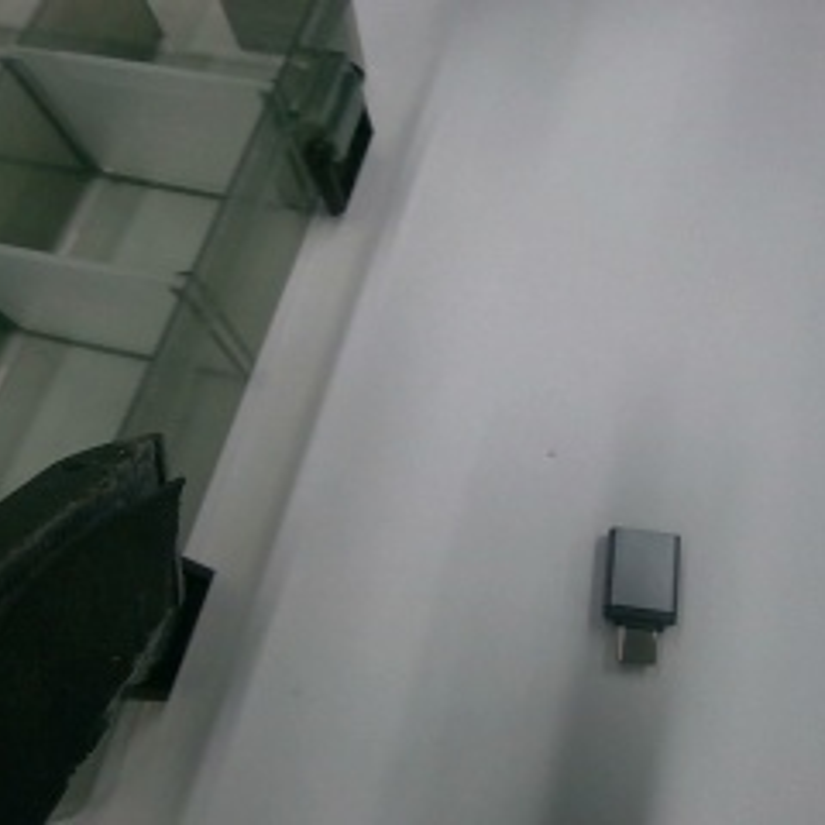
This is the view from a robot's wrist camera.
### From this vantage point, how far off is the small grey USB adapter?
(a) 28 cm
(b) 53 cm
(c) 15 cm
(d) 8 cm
(c)

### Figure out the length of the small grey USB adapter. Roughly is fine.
3 cm.

